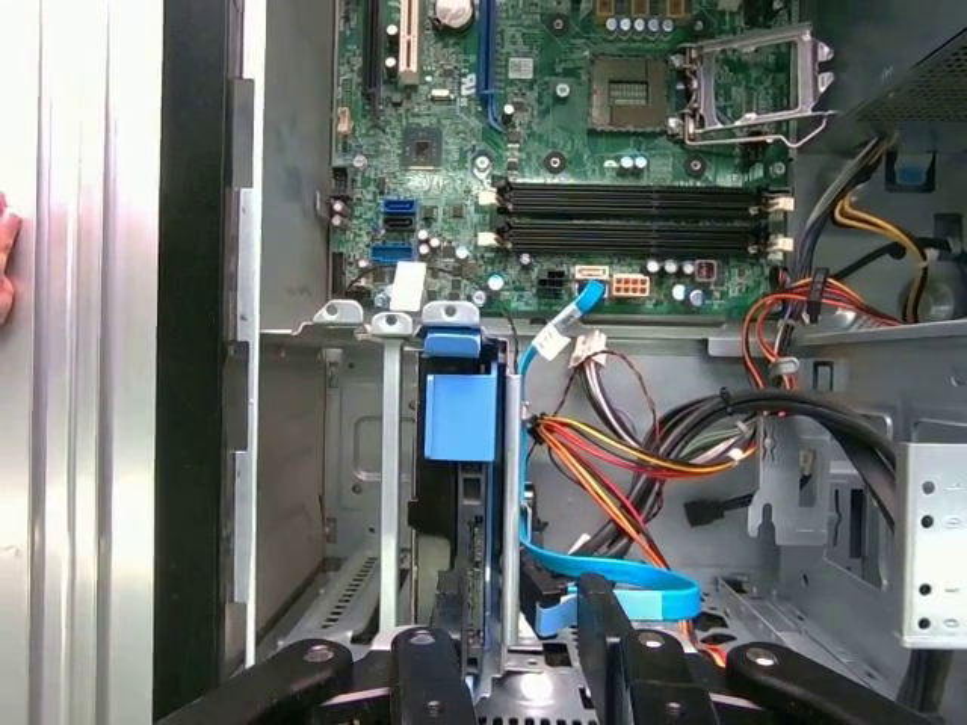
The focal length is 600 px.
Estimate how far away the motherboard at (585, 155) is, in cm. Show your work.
Real size ≈ 24.3 cm
Edge pixels: (334, 151), (789, 160)
Size in the image = √((789 - 334)² + (160 - 151)²) = 455 px
Depth = focal length × real size / size in the image = 600 × 24.3 / 455 = 32.0 cm
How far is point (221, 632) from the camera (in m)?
0.17
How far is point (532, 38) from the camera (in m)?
0.32
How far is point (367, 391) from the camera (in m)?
0.34
